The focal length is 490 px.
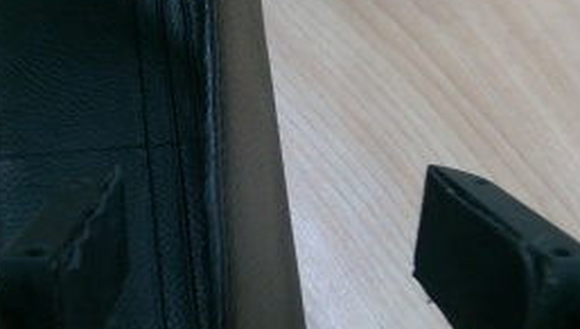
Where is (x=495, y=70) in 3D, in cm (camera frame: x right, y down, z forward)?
(8.6, -4.0, 22.0)

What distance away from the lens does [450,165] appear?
0.675ft

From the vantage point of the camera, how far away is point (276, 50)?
0.201 meters

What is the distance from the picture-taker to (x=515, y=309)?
2.96 inches

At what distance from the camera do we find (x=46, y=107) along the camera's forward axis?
17.0 cm

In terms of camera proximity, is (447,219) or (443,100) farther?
(443,100)

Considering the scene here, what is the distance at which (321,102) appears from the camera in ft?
0.655

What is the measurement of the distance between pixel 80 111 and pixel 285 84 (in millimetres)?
80

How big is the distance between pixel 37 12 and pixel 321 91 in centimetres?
11.5

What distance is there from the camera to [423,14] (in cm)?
21.9

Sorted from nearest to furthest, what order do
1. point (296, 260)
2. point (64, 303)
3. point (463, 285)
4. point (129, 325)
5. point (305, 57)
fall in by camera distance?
point (64, 303)
point (463, 285)
point (129, 325)
point (296, 260)
point (305, 57)

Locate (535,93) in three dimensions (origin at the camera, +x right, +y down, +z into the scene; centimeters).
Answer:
(10.3, -3.0, 22.2)

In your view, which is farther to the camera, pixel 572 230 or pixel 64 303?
pixel 572 230

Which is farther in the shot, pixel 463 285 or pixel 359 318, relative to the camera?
pixel 359 318

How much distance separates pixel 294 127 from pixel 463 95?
0.074 metres

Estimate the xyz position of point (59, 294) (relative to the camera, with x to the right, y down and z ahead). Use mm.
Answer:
(-32, 18, 64)

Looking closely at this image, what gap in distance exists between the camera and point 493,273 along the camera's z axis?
80 millimetres

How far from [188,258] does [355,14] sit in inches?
4.83

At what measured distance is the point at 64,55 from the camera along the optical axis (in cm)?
17.5

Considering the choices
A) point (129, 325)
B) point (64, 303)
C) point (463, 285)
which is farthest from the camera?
point (129, 325)

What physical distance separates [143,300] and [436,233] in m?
0.106

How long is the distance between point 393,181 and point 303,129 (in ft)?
0.134

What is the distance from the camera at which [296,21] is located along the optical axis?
0.674 feet
